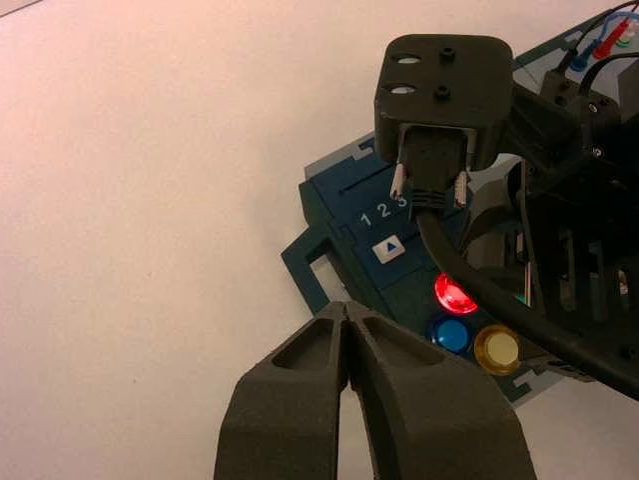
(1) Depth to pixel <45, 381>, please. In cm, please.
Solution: 37.3 cm
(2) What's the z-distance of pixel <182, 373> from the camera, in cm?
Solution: 37.2 cm
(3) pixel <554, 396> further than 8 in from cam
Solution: Yep
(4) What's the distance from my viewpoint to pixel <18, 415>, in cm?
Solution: 36.6 cm
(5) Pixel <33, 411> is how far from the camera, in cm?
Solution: 36.6 cm
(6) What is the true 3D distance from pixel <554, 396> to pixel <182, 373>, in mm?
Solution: 315 mm
